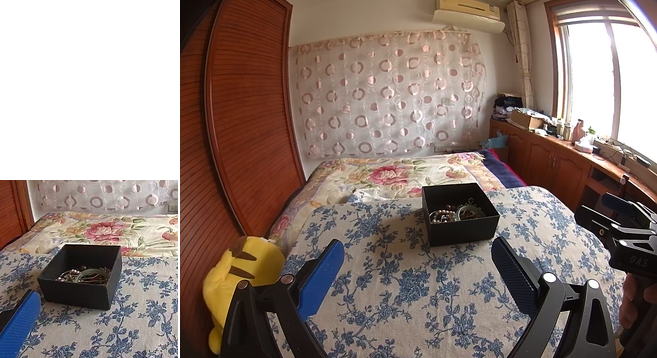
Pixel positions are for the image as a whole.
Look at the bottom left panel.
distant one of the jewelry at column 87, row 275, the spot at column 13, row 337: jewelry at column 87, row 275
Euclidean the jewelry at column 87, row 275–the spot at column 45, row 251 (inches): 31
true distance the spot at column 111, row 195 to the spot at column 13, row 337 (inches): 86
